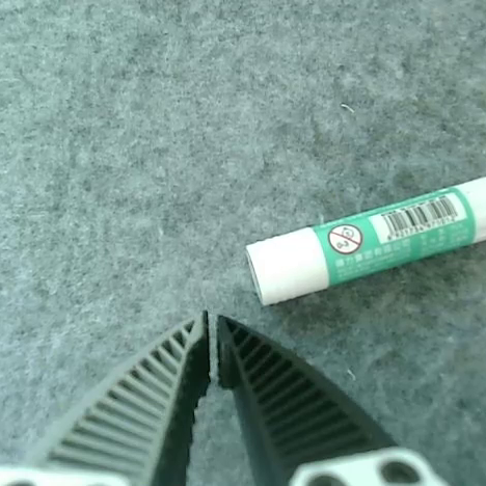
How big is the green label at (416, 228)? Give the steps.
Real size ≈ 4.6 cm
Opposite edges: (325, 255), (472, 212)
Size in the image = √((472 - 325)² + (255 - 212)²) = 153 px
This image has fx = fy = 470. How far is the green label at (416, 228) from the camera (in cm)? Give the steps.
Depth = focal length · real size / size in the image = 470 · 4.6 / 153 = 14.1 cm
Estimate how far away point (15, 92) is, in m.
0.173
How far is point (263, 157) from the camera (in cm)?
16.7
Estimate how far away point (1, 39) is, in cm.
17.9
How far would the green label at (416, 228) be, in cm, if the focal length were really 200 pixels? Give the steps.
Depth = focal length · real size / size in the image = 200 · 4.6 / 153 = 6.0 cm
